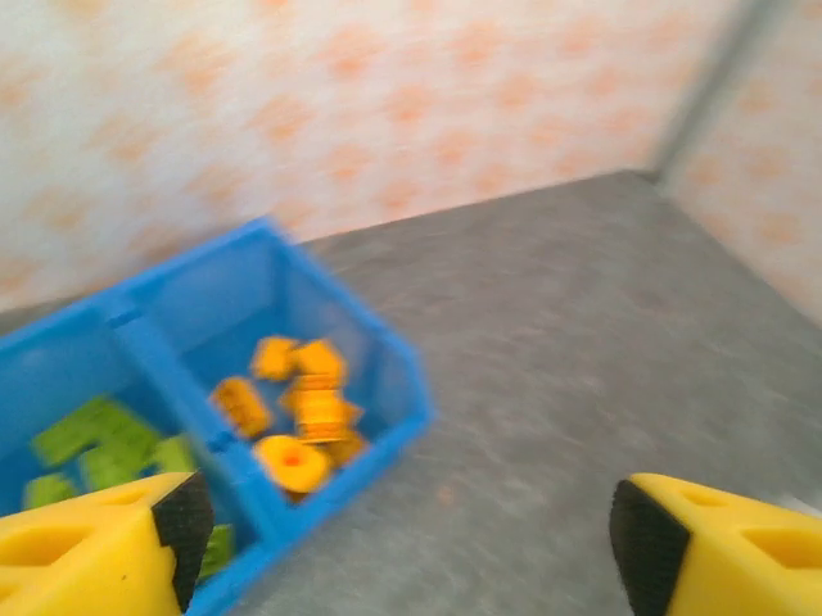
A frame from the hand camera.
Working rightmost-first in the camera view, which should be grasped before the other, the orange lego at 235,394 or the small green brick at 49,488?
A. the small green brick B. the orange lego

B

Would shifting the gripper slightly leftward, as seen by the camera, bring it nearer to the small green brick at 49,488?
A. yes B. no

A

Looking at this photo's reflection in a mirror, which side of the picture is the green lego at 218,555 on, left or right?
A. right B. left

A

